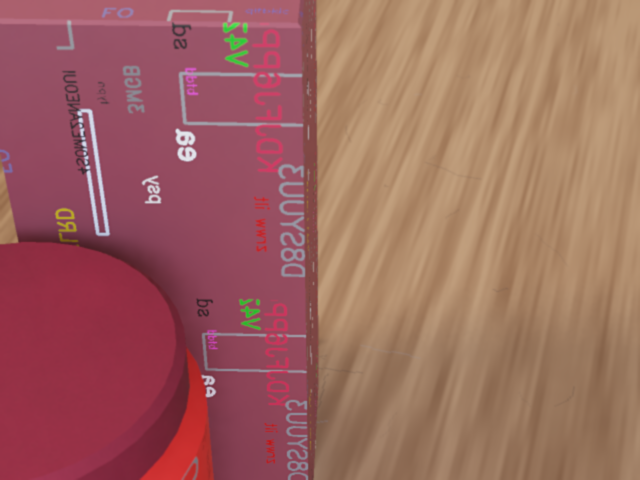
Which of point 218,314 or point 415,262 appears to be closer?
point 218,314

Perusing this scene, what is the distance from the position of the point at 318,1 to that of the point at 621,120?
18.4 centimetres

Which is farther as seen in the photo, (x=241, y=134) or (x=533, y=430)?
(x=533, y=430)

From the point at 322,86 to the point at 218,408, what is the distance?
0.288 meters

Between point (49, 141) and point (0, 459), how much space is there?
7.8cm

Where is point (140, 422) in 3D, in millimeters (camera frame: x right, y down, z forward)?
(-35, 36, 240)

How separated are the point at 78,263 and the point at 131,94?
41mm

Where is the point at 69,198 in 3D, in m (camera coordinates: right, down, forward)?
(-0.059, -0.010, 0.287)

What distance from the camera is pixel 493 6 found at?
65.3 centimetres

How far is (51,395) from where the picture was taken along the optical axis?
0.245 m

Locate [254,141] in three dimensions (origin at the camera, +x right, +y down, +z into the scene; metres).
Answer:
(-0.015, -0.022, 0.275)

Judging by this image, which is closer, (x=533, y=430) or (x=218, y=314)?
(x=218, y=314)

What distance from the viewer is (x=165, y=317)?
263mm

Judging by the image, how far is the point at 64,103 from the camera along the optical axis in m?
0.270

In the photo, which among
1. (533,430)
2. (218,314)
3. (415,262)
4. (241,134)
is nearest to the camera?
(241,134)

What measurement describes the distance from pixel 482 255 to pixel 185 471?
0.256 meters

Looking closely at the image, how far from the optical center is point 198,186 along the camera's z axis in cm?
28.4

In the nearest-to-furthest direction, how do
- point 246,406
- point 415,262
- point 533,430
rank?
1. point 246,406
2. point 533,430
3. point 415,262

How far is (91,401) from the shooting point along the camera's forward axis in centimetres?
24.4

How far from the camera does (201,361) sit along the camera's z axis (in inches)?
12.58

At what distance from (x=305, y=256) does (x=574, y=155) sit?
0.274 metres

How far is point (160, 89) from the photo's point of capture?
0.267 metres

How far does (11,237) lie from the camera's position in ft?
1.640
